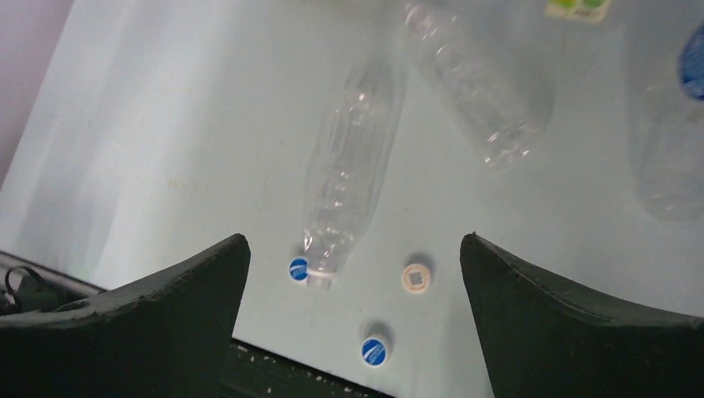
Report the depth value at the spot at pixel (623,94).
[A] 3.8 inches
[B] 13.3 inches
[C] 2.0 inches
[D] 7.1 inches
B
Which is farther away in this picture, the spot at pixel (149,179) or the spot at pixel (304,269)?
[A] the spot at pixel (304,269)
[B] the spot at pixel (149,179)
B
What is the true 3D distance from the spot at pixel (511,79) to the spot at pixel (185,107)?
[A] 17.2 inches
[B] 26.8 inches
A
